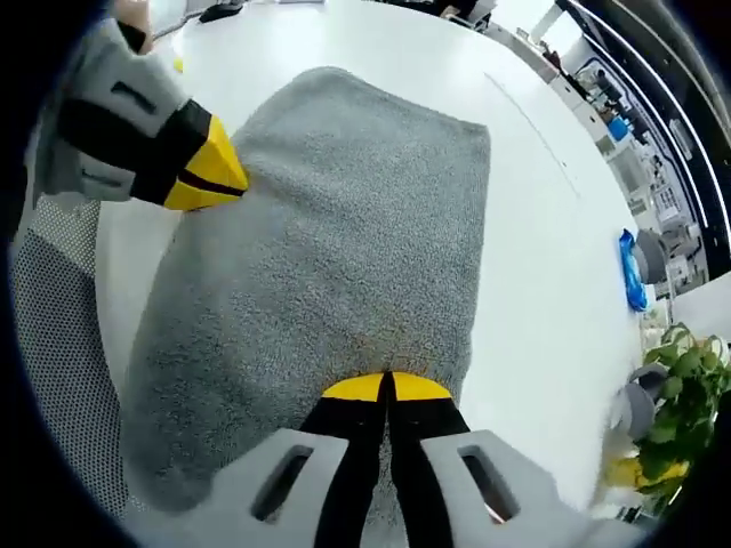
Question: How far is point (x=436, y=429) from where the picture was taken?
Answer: 6.1 cm

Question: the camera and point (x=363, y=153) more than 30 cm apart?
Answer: No

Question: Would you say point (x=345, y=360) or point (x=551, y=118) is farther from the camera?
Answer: Point (x=551, y=118)

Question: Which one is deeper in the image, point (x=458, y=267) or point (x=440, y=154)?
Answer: Point (x=440, y=154)

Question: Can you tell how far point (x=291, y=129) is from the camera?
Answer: 14.2 cm

